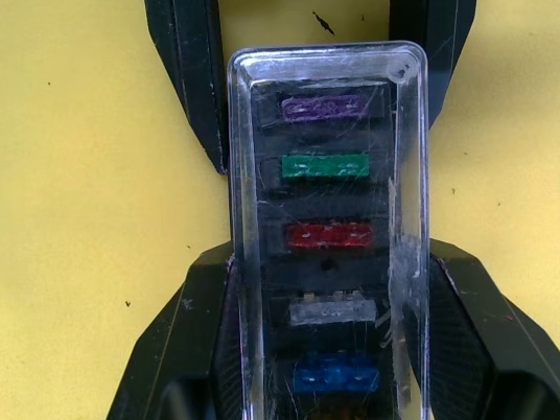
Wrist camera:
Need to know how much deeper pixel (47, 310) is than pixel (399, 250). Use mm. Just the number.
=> 34
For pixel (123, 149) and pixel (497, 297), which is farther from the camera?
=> pixel (123, 149)
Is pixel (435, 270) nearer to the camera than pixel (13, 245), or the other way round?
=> pixel (435, 270)
